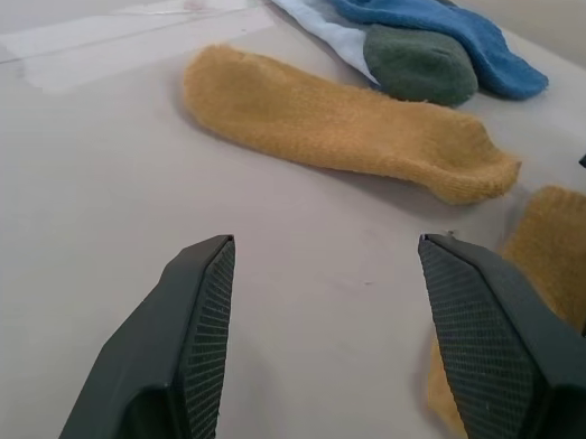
1. What's the range from the camera to point (261, 122)? Answer in cm.
About 21.5 cm.
2. i need the depth for point (157, 308)
Answer in cm.
About 7.0 cm.
3. Depth reading at point (472, 40)? Answer in cm.
About 28.9 cm.
4. What's the depth to point (72, 97)? Answer in cm.
About 20.9 cm.
5. Can you tell if point (306, 198) is more than 10 cm away from the camera?
Yes.
6. how far between point (157, 308) and point (72, 97)
Answer in cm.
About 17.8 cm.
7. How distant is point (364, 85) from point (261, 122)? Answer in cm.
About 9.2 cm.
8. Depth reading at point (188, 395)? Answer in cm.
About 6.3 cm.
